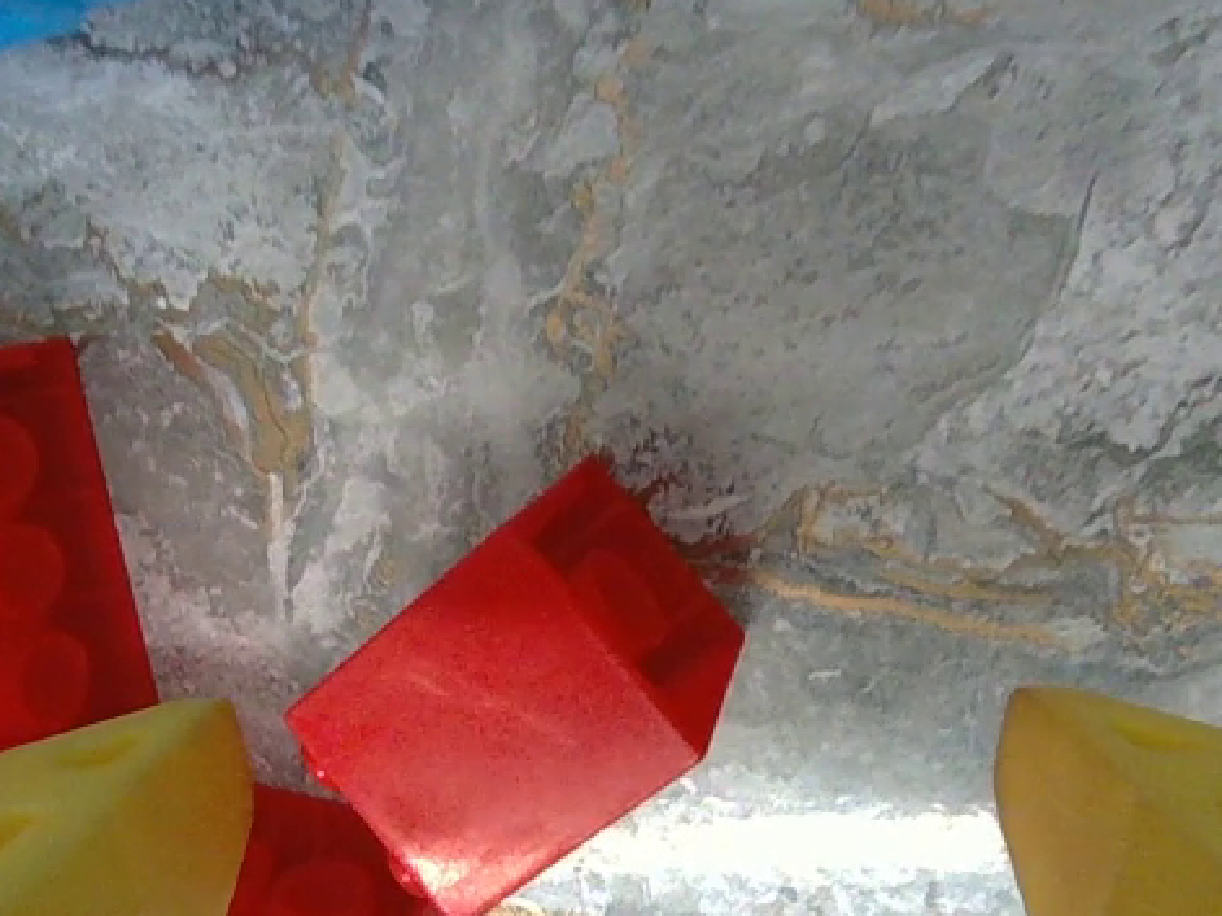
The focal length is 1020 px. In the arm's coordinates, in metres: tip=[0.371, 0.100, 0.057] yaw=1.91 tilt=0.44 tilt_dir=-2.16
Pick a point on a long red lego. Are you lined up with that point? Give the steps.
Long red lego: pixel (548, 686)
Where the gripper would land: (650, 702)
Offset right in the picture ≈ -0.010 m
Offset up in the picture ≈ 0.001 m
Picture right, in the arm's axes = (cos(yaw), sin(yaw)) = (cos(1.91), sin(1.91)) = (-0.333, 0.943)
Picture up, in the arm's axes = (-sin(yaw), cos(yaw)) = (-0.943, -0.333)
Move = offset right × picture right + offset up × picture up = -0.010 × (-0.333, 0.943) + 0.001 × (-0.943, -0.333) = (0.002, -0.010) m
Goal = tip + move = (0.371, 0.100) + (0.002, -0.010) = (0.373, 0.090) m
Distance to move = √(0.002² + (-0.010)²) = 0.010 m
Lined up (within 0.02 m)? 0.010 < 0.02, so yes
